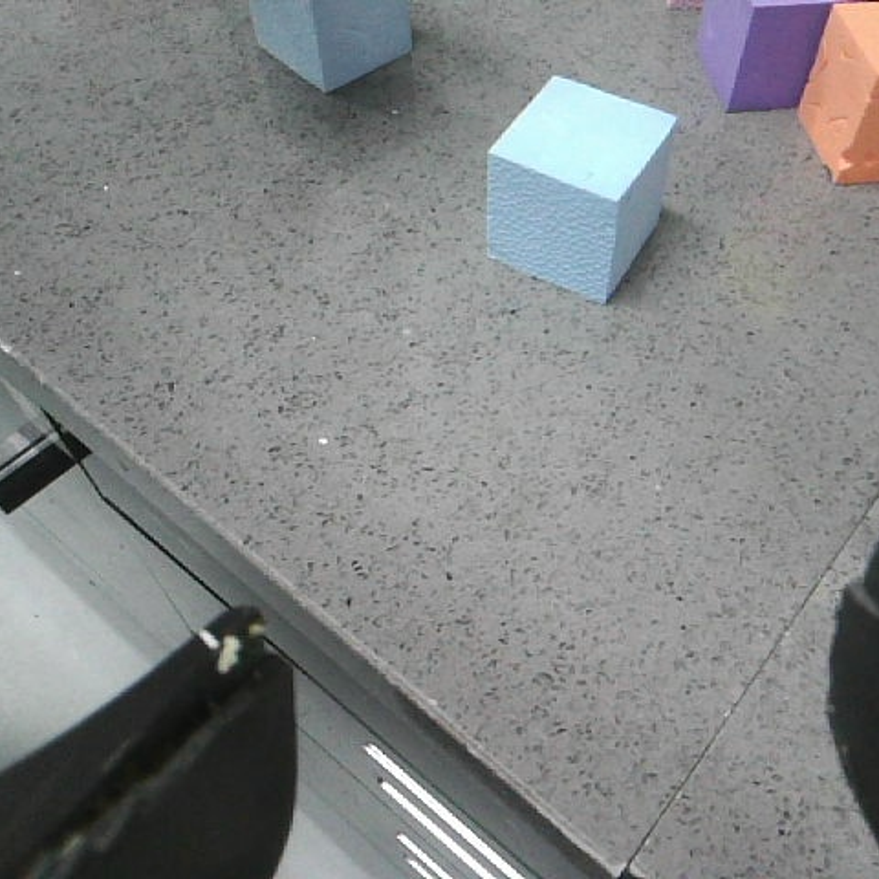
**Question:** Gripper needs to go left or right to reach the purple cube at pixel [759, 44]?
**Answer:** right

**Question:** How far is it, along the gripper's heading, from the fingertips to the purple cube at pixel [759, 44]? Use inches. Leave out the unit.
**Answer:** 15.5

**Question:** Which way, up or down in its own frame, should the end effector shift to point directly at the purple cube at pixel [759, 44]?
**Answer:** up

